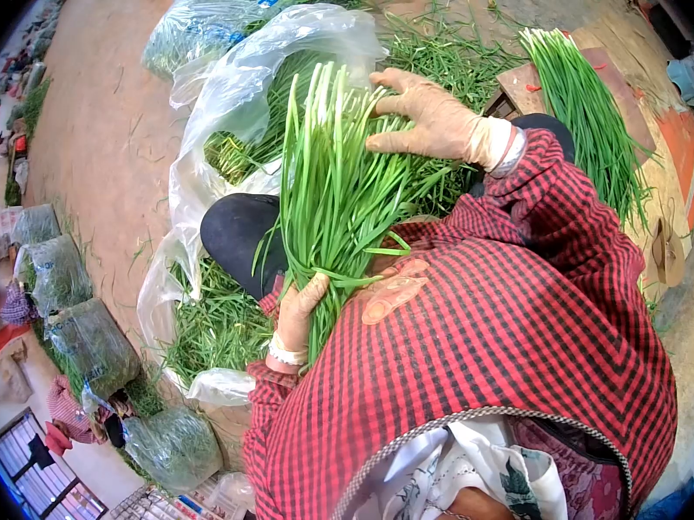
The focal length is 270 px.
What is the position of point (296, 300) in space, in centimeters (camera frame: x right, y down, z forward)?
(-5.6, 4.5, 29.4)

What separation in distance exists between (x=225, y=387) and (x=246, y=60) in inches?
29.36

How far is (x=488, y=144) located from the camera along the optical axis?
201 millimetres

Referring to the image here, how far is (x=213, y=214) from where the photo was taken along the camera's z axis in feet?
1.32

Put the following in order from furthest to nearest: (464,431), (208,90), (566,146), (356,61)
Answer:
(356,61)
(208,90)
(566,146)
(464,431)

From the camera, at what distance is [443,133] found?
0.725ft

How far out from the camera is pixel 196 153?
0.59m

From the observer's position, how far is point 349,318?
276 mm

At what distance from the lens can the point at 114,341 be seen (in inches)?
41.13

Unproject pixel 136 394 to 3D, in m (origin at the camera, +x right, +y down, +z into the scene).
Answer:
(-1.474, 0.926, 1.236)

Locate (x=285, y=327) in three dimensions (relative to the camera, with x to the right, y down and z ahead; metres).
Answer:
(-0.073, 0.080, 0.303)

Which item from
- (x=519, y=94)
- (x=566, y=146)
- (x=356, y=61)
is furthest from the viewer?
(x=356, y=61)

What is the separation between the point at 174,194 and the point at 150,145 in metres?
0.79

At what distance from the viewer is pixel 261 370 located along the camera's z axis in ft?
1.05

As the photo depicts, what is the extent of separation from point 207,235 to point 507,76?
62.2 cm

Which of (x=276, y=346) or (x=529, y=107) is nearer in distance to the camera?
(x=276, y=346)

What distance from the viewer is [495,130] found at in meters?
0.20

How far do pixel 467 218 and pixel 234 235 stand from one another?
0.37 meters

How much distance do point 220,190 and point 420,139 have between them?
59.6 centimetres

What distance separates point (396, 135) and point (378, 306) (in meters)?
0.17

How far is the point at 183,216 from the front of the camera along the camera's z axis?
475 millimetres

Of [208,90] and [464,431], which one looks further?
[208,90]

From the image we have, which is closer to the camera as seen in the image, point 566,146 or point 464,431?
point 464,431
